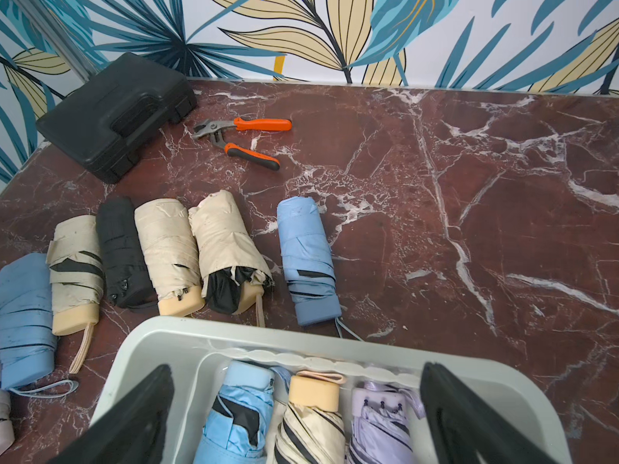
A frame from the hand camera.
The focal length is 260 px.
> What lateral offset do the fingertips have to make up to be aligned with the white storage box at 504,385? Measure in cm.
12.7cm to the right
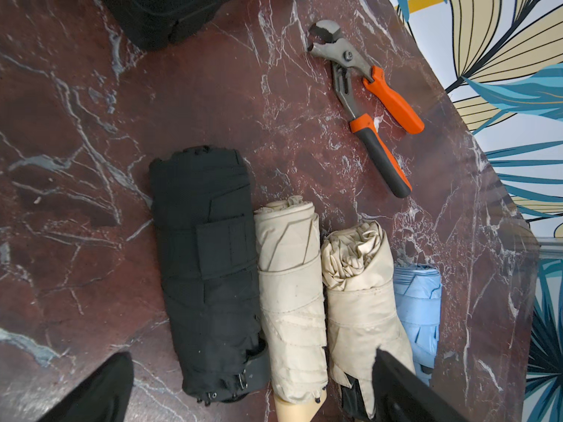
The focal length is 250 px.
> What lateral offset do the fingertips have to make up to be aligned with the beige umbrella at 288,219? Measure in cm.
2.7cm to the right
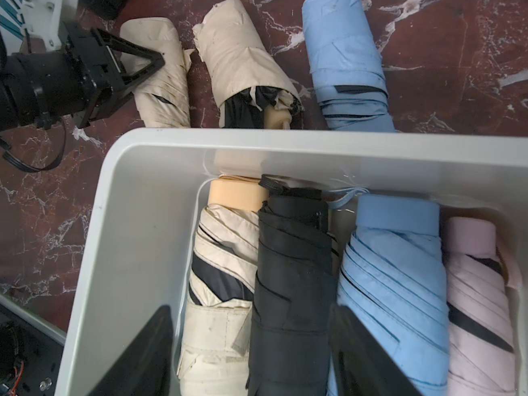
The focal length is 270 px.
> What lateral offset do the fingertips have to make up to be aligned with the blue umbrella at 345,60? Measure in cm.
8.6cm to the right
